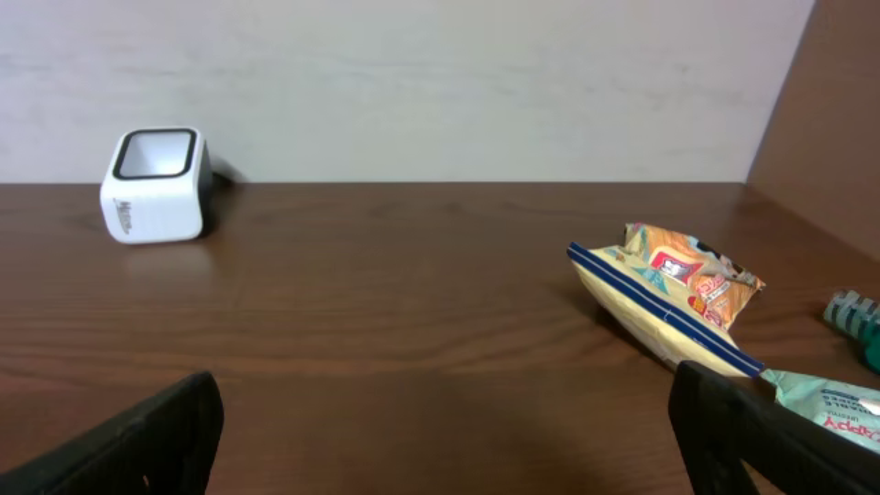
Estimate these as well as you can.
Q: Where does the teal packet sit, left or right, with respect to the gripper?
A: right
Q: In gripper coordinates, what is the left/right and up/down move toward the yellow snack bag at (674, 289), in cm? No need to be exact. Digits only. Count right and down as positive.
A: 18, 10
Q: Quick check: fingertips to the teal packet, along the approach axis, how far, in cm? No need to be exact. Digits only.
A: 13
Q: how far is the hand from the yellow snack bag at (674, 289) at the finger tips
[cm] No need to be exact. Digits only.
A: 30
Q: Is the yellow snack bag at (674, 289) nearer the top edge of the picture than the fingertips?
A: yes
